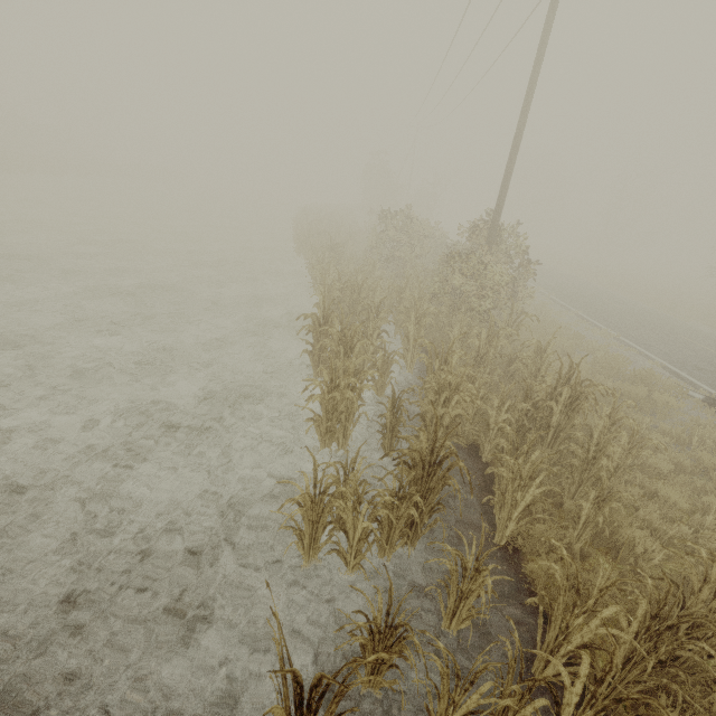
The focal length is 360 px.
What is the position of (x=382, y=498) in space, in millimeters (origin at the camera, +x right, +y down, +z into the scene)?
(250, 1458, 3717)

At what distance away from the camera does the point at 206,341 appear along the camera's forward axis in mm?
9039

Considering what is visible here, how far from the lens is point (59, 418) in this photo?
5.72 metres

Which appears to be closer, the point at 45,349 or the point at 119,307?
the point at 45,349

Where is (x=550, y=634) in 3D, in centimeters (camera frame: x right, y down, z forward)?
(178, 255, 329)

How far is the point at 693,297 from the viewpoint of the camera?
96.9 ft

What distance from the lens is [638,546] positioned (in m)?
4.49

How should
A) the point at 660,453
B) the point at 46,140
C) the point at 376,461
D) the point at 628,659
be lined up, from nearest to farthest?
the point at 628,659
the point at 376,461
the point at 660,453
the point at 46,140

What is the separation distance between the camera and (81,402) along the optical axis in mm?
6168

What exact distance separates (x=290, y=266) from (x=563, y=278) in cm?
2079

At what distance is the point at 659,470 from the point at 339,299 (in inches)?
333

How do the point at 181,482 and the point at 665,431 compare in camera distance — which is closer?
the point at 181,482

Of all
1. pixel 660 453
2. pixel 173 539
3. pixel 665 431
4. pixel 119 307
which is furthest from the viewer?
pixel 119 307

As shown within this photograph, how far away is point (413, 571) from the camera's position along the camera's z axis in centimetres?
433

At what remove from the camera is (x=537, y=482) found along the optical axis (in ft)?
14.2

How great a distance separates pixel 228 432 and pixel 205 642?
3174mm

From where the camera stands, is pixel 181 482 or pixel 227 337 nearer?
pixel 181 482

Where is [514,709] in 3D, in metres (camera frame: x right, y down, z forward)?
(1.14, 2.56, 2.61)
